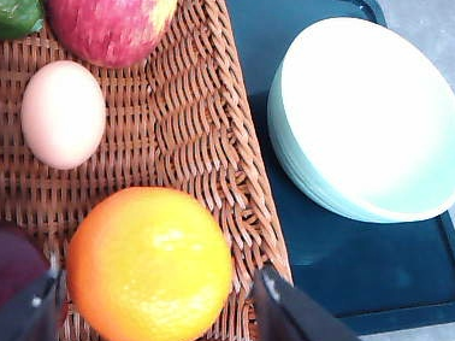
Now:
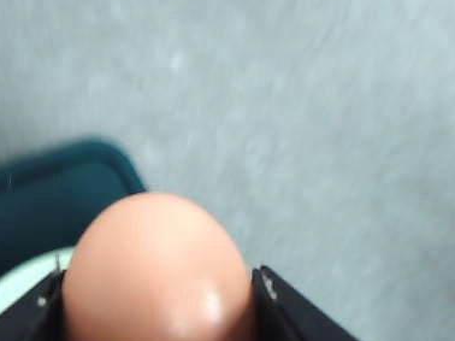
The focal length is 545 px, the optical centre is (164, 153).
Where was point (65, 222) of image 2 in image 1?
hidden
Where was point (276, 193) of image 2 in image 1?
out of view
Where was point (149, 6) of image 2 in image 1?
out of view
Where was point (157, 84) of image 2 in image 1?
out of view
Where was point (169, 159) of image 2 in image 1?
[405, 29]
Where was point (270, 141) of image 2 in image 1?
out of view
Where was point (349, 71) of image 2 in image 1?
out of view
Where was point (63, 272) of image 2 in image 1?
on the gripper
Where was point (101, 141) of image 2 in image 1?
out of view
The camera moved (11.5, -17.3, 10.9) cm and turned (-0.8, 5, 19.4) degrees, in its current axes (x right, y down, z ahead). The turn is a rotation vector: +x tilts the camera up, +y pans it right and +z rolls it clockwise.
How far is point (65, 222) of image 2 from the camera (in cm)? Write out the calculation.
In image 1: hidden, so can't triangulate
Depth ≈ 33.1 cm
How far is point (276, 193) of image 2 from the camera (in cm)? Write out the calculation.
In image 1: out of view, so can't triangulate
Depth ≈ 39.0 cm
